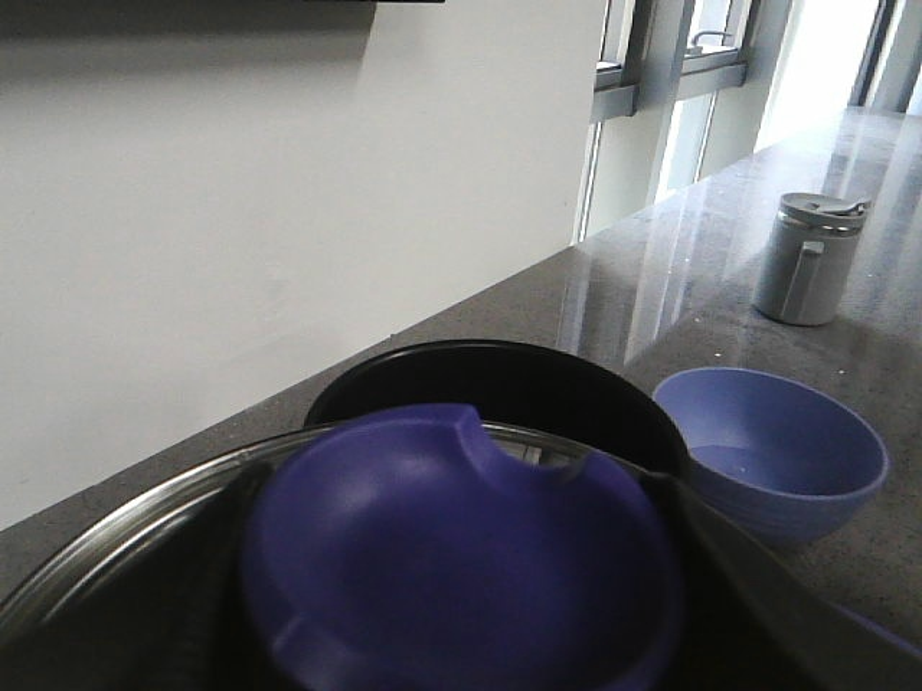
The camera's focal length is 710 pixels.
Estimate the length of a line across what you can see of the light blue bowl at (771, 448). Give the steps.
Physical size ≈ 14.4 cm
Opposite edges: (664, 380), (857, 508)
Size in the image = sqrt((857 - 664)^2 + (508 - 380)^2) = 232 px
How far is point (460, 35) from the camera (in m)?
0.607
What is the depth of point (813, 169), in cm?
138.0
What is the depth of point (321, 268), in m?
0.563
